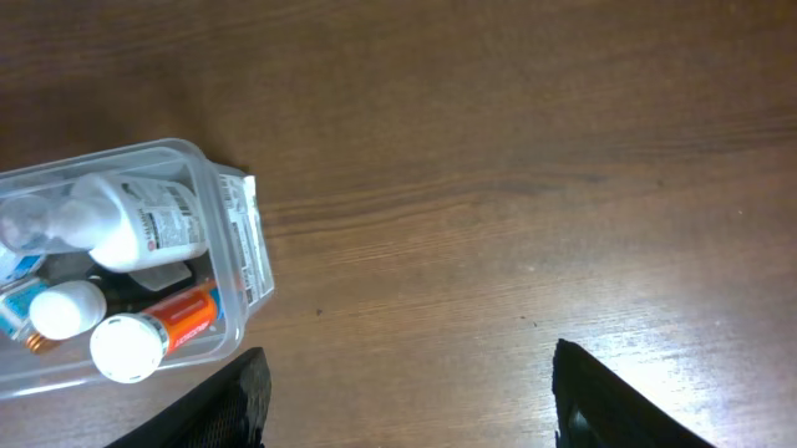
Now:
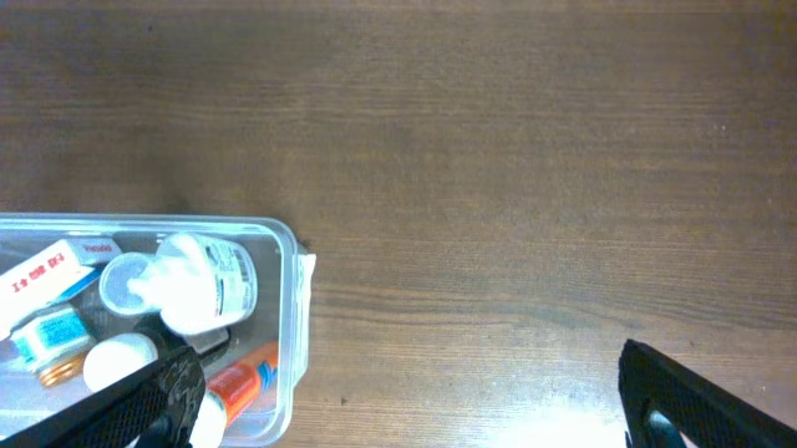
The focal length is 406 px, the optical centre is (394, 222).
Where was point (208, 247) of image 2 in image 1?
[125, 183]
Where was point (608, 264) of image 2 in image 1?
[559, 119]
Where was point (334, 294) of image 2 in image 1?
[284, 212]
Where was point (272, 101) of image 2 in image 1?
[171, 27]
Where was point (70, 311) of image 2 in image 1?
[36, 282]
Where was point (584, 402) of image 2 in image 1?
[556, 265]
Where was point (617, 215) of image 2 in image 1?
[561, 65]
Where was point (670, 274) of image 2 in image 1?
[628, 115]
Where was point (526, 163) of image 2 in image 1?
[453, 30]
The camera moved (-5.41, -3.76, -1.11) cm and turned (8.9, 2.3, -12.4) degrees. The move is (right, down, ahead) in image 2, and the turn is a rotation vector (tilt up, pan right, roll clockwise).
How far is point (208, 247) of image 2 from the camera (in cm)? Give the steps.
In image 1: (125, 183)
Lens distortion: small
Corrected for the turn = (125, 183) rotated by (-8.9, -2.3, 12.4) degrees = (113, 186)
Shift in x = 113 − 208 = -95 px
Pixels from centre = 113 − 394 = -281 px
Depth = (focal length × move right − pixels from centre × move ahead) / shift = (406 × (-5.41) − (-281) × (-1.11)) / (-95) = (-2196.46 − 311.91) / (-95) = -2508.37 / (-95) = 26.4 cm
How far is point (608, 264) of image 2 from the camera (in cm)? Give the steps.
In image 1: (559, 119)
Lens distortion: small
Corrected for the turn = (559, 119) rotated by (-8.9, -2.3, 12.4) degrees = (548, 219)
Shift in x = 548 − 608 = -60 px
Pixels from centre = 548 − 394 = 154 px
Depth = (focal length × move right − pixels from centre × move ahead) / shift = (406 × (-5.41) − 154 × (-1.11)) / (-60) = (-2196.46 − (-170.94)) / (-60) = -2025.52 / (-60) = 33.8 cm
